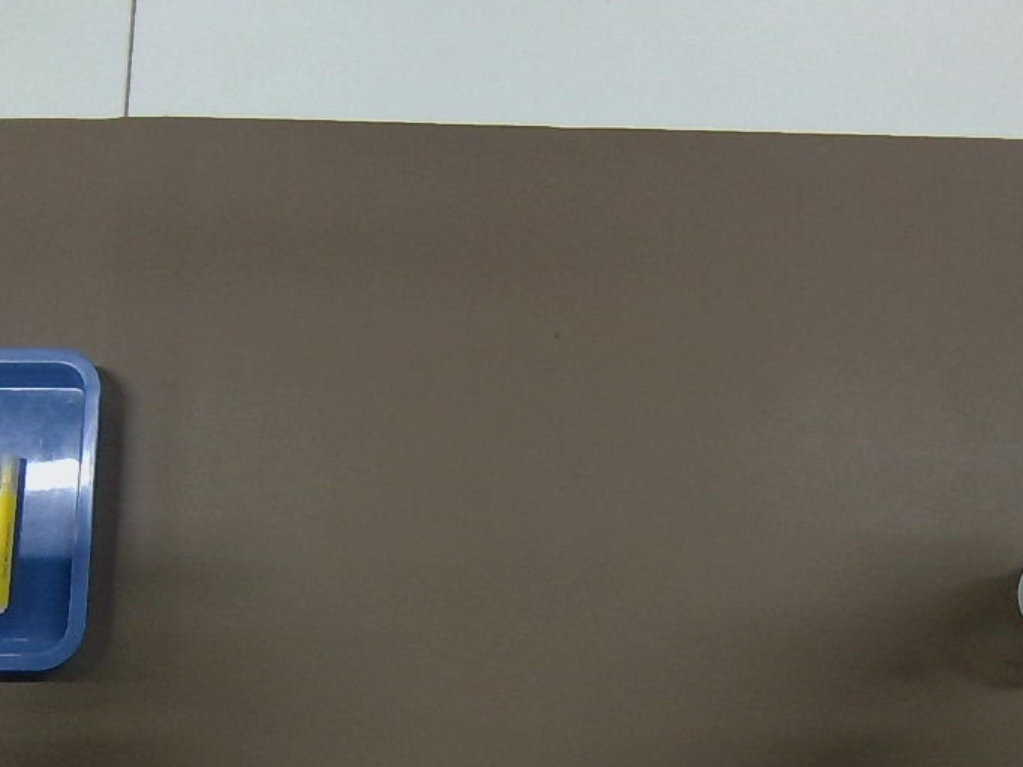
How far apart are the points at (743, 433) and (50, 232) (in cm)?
63.9
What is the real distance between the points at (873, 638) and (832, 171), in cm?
42.3
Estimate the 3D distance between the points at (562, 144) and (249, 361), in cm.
34.3
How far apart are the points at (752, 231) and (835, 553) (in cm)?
30.0
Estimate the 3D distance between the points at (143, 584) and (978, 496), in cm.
71.9
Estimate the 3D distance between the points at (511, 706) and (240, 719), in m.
0.23
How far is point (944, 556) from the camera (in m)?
0.89
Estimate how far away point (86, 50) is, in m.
0.94
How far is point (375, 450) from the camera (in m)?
0.89
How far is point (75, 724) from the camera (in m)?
0.84
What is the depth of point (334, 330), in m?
0.90
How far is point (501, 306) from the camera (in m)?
0.91
